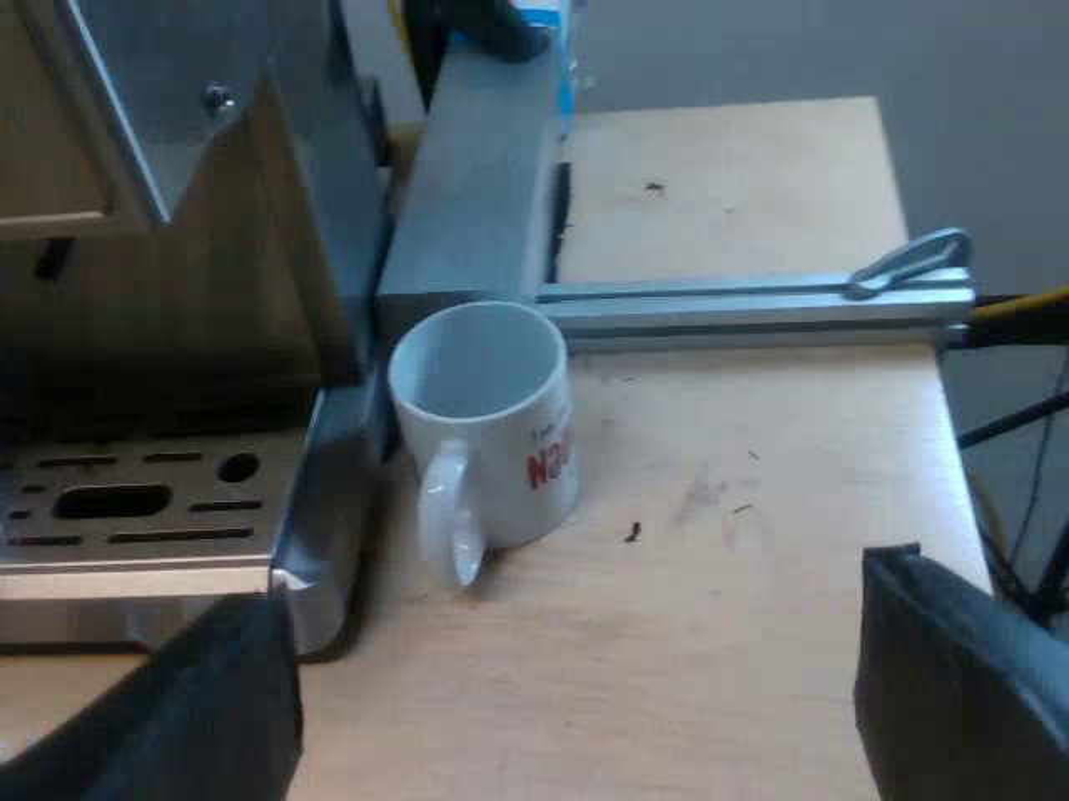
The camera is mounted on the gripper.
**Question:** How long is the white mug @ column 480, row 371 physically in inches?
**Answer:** A ruler laid along the white mug @ column 480, row 371 would read about 4.8 inches.

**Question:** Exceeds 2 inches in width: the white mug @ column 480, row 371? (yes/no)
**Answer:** Yes.

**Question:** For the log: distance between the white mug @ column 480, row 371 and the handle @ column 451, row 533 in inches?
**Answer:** The white mug @ column 480, row 371 and the handle @ column 451, row 533 are 4.0 inches apart.

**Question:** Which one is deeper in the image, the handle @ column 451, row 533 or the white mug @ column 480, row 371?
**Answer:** Between the white mug @ column 480, row 371 and the handle @ column 451, row 533, the object deeper in the scene is the white mug.

